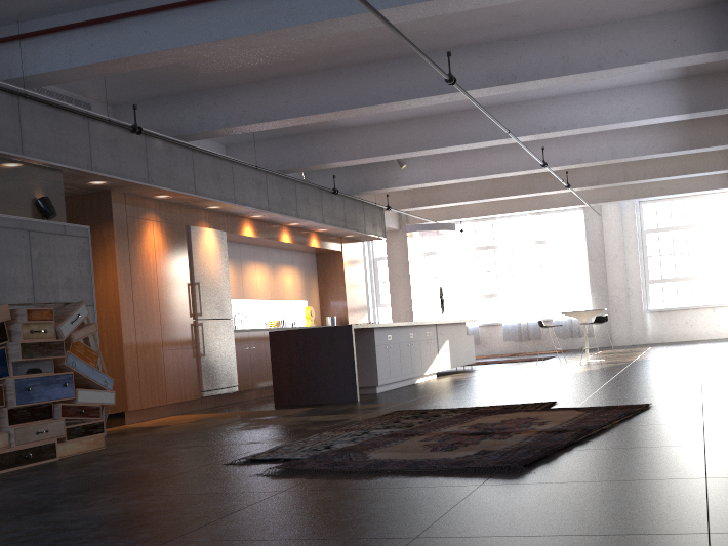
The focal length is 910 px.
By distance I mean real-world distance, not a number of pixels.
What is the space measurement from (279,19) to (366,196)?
1210 cm

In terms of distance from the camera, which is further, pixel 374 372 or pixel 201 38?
pixel 374 372

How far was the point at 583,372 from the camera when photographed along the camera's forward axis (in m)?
13.2

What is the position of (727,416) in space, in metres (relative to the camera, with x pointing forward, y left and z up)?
(6.42, -2.66, -1.05)

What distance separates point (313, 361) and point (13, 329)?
464 cm

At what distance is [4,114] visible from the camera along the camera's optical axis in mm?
8607

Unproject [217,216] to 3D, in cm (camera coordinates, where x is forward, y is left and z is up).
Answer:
(1305, 204, 78)

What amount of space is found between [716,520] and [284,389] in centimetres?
866

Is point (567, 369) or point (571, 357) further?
point (571, 357)

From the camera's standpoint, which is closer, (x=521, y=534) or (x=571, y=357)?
(x=521, y=534)

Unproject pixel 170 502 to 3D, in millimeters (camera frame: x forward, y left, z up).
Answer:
(4881, 1028, -1228)

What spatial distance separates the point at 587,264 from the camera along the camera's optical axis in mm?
23850

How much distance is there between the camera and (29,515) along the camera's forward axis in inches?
192

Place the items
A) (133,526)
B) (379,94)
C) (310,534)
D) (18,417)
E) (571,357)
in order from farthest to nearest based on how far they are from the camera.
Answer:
1. (571,357)
2. (379,94)
3. (18,417)
4. (133,526)
5. (310,534)

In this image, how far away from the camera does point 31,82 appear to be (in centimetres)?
905

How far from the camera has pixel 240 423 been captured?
9.49 m

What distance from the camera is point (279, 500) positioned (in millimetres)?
4626

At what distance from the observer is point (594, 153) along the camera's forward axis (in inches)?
609

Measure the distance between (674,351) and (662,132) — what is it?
4.68m

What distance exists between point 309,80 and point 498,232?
1444 centimetres

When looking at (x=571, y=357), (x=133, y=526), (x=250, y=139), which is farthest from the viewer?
(x=571, y=357)

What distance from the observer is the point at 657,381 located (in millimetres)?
10259

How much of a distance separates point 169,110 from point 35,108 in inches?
110
